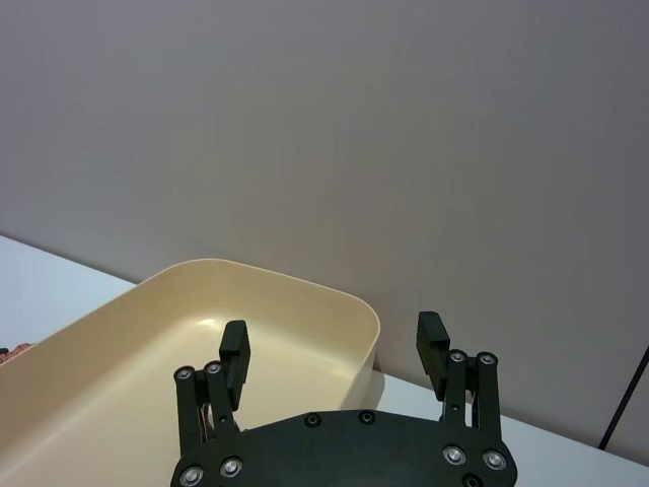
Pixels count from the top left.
Point (192,134) and point (290,405): distance, in cm? No need to be exact. Answer: Estimated: 27 cm.
Verify: point (590,319) has smaller depth from the camera than point (192,134). Return a boolean. Answer: True
Can you tell how far point (78,123) is from the camera, in cm? No need to be exact. Answer: It's 45 cm away.
I want to know how far point (522,307) is from the camera. (Unit: cm) No need to be exact. Answer: 32 cm or so.
Depth of point (104,154) from the viewer, in cm? No need to be exact. Answer: Maybe 46 cm.
Does the gap between the lens and point (251,191) exceed 69 cm? Return a boolean. Answer: False
Point (290,405) — depth, in cm? No need to be exact. Answer: 36 cm or so.
